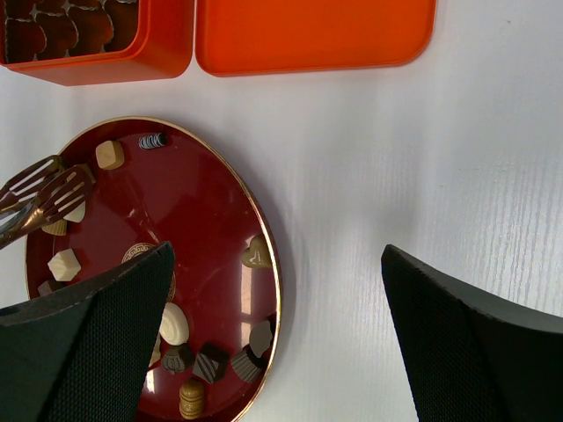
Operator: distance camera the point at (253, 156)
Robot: 0.285 meters
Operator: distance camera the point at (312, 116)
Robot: 0.264 meters
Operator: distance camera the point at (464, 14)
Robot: 0.220 meters
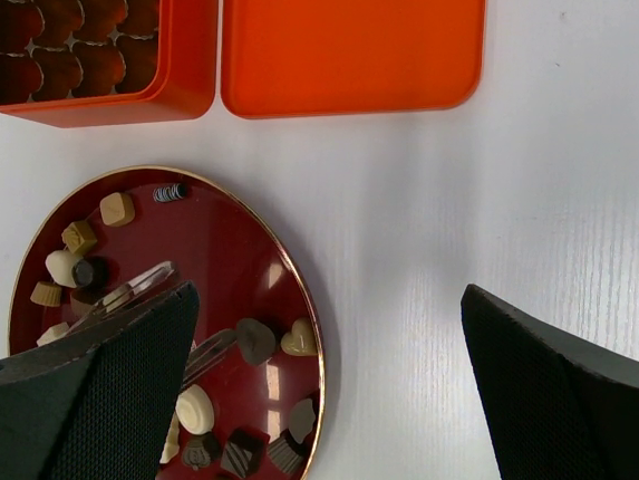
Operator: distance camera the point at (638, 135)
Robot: 0.237 meters
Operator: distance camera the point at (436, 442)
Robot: 0.280 meters
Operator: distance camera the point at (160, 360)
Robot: 0.118 meters
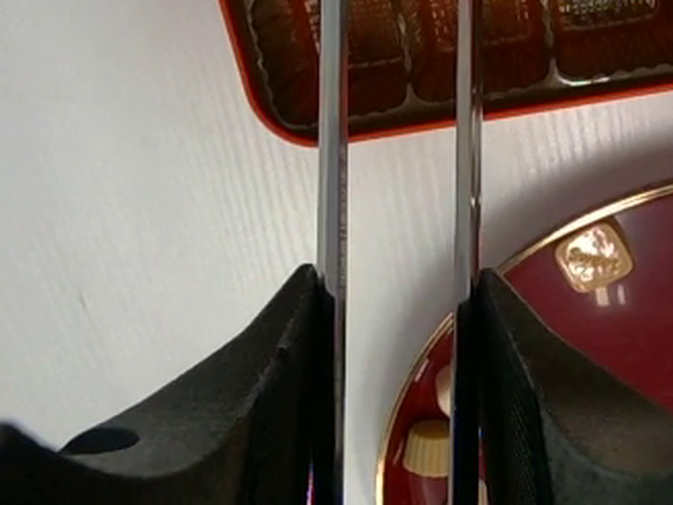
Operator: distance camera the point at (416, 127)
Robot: 0.234 meters
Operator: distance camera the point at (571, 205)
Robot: 0.294 meters
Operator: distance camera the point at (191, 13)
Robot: 0.291 meters
